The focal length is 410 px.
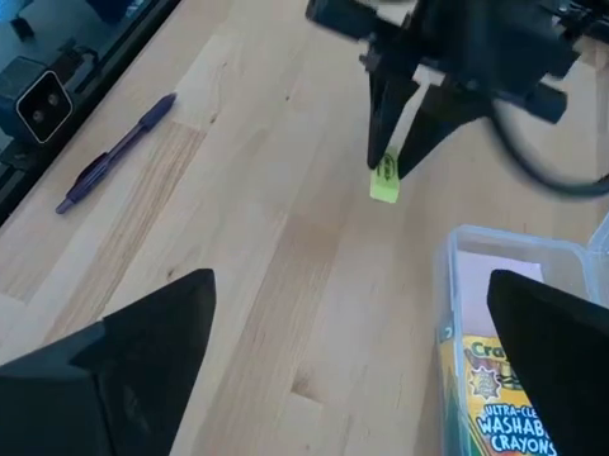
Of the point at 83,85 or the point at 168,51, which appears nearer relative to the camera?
the point at 83,85

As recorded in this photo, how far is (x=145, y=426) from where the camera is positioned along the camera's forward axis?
0.078 m

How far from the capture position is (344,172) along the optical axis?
14.68 inches

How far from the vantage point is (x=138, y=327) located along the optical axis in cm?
7.7

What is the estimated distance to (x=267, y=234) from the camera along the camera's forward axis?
0.331 meters

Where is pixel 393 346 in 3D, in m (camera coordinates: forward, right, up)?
(0.312, 0.068, -0.090)

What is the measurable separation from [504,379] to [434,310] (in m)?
0.072

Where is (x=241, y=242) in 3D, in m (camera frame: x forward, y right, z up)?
(0.324, -0.049, -0.011)

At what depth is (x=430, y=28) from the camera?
0.248m

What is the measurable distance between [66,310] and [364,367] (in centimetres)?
21.2

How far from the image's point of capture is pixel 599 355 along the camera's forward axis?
2.71 inches

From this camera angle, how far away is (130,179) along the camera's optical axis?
32.8 centimetres

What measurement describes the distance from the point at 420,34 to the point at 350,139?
0.145 metres

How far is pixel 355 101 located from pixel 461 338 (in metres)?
0.246

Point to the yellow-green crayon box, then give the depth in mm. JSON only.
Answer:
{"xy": [496, 394], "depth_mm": 272}

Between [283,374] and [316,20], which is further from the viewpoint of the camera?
[283,374]

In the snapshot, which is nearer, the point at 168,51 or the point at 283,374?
the point at 283,374

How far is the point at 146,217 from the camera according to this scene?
31.7cm
